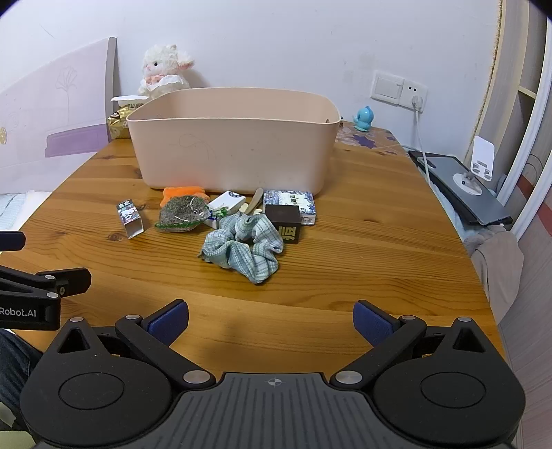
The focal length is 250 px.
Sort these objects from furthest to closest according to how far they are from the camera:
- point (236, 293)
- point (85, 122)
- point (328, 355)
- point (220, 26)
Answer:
point (85, 122), point (220, 26), point (236, 293), point (328, 355)

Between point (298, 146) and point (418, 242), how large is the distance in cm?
19.9

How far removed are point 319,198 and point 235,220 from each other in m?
0.143

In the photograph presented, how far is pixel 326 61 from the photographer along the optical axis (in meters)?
0.547

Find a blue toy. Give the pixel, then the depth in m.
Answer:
(362,119), 0.580 m

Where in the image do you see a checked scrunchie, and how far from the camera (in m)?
[245,247], 0.238 m

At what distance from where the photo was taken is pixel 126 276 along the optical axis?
24.1cm

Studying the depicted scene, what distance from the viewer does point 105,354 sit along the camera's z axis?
59 mm

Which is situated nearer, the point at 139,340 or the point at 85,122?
the point at 139,340

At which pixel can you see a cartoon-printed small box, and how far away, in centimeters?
(130, 218), 27.1 centimeters

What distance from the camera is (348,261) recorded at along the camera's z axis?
0.905ft

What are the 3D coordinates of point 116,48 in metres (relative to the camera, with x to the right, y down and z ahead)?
(-0.485, -0.599, 0.512)

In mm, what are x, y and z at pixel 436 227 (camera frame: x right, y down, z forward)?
(247, -23, 334)

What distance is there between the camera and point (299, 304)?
0.233 meters

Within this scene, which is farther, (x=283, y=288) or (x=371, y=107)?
(x=371, y=107)

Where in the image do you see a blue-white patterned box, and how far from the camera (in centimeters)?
(289, 200), 31.1 centimeters

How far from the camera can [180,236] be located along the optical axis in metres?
0.288

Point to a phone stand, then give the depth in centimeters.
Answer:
(477, 165), 45.3 centimeters

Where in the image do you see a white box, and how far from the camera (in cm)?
[226,204], 31.0 cm

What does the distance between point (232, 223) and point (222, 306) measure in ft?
0.290

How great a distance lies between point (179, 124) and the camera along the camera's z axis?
0.261 metres

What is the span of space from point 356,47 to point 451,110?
34.5cm

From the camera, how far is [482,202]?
0.486 meters
